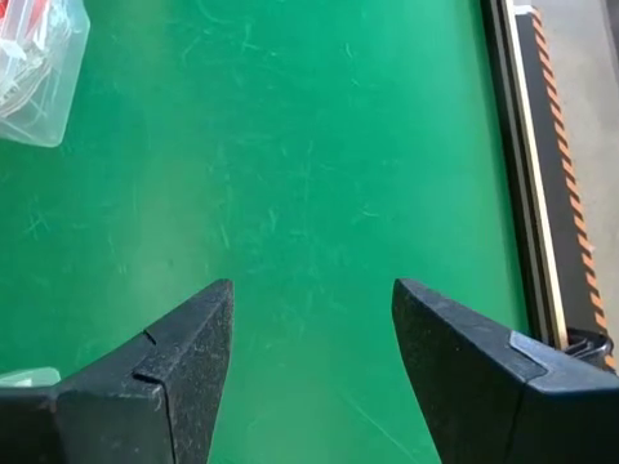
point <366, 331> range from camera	42 cm
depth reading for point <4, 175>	38 cm
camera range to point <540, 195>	47 cm
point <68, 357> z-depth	37 cm
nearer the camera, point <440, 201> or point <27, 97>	point <27, 97>
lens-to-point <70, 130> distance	39 cm
